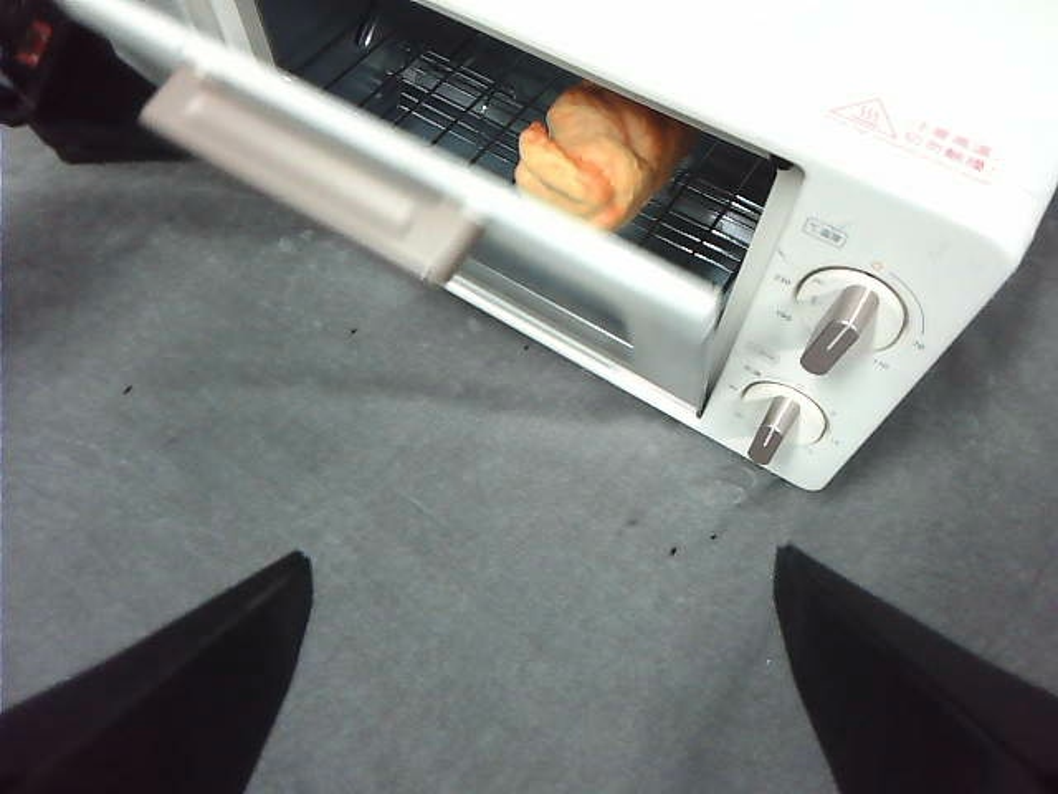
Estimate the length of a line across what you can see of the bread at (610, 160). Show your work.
Actual size ≈ 6.1 cm
Endpoints: (533, 124), (661, 185)
Size in the image = √((661 - 533)² + (185 - 124)²) = 142 px
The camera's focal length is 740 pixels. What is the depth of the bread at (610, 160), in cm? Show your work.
Distance = focal length · actual size / size in the image = 740 · 6.1 / 142 = 31.8 cm
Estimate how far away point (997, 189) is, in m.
0.207
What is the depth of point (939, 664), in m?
0.084
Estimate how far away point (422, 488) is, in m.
0.381
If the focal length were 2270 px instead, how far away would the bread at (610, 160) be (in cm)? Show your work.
Distance = focal length · actual size / size in the image = 2270 · 6.1 / 142 = 97.5 cm
